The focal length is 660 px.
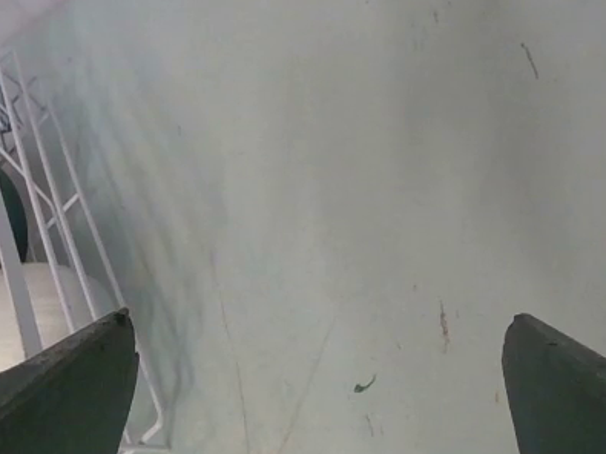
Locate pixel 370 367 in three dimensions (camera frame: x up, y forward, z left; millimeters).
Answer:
(-66, 306, -32)

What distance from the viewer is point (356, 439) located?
0.294 metres

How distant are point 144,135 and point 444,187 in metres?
0.248

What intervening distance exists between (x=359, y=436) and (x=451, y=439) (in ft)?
0.144

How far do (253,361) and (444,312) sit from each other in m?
0.106

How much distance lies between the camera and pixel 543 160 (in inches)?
11.85

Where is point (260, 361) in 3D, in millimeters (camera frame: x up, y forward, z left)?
(-70, 343, 22)

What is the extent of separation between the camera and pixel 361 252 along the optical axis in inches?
13.23

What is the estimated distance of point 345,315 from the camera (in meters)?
0.326

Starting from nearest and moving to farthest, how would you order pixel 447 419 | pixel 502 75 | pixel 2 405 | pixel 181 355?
pixel 2 405, pixel 447 419, pixel 502 75, pixel 181 355

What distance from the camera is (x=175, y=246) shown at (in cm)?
41.8

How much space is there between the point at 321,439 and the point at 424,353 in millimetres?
63

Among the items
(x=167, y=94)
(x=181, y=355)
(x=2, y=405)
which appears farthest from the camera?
(x=167, y=94)

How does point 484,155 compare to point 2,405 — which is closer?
point 2,405

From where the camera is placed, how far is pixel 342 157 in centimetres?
37.0

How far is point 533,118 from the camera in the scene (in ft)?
1.027

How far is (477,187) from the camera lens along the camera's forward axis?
12.37 inches

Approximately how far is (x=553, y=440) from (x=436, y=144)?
9.36 inches

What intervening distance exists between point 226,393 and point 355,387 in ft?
0.252

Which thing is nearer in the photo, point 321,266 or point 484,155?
point 484,155

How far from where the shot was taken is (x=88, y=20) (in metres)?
0.608

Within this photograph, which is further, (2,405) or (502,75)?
(502,75)

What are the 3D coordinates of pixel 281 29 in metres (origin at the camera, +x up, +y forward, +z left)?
(0.131, 0.448, 0.014)
